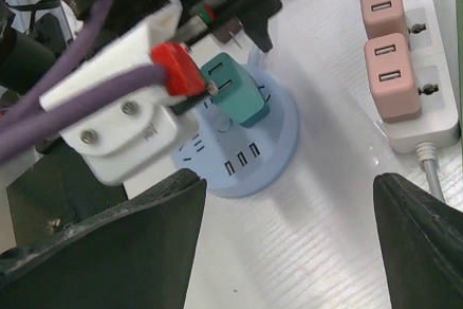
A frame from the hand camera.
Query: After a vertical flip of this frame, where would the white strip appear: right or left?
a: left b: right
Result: b: right
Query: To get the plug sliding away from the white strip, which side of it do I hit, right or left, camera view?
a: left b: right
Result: b: right
